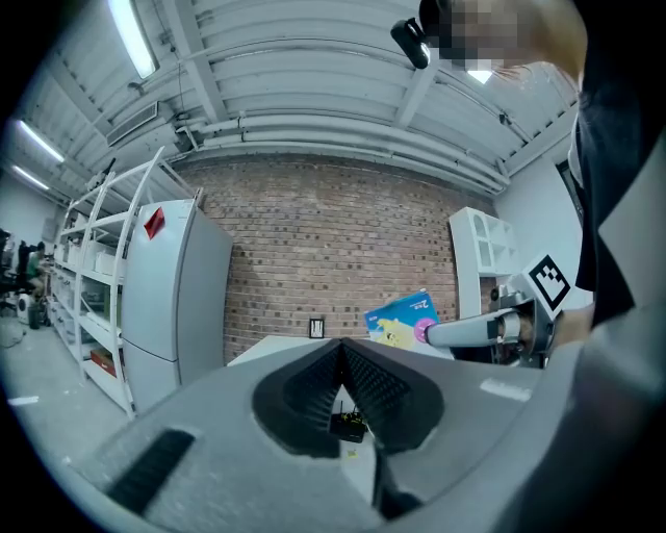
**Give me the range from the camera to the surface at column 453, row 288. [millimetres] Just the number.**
1380

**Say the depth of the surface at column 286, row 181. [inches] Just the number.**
54.2

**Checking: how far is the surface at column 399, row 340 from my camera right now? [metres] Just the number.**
0.180

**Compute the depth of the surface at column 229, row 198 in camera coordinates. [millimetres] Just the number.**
1275

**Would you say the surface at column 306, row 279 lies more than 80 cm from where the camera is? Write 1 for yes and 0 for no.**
1

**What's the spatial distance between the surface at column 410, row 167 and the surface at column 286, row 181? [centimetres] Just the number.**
140.8

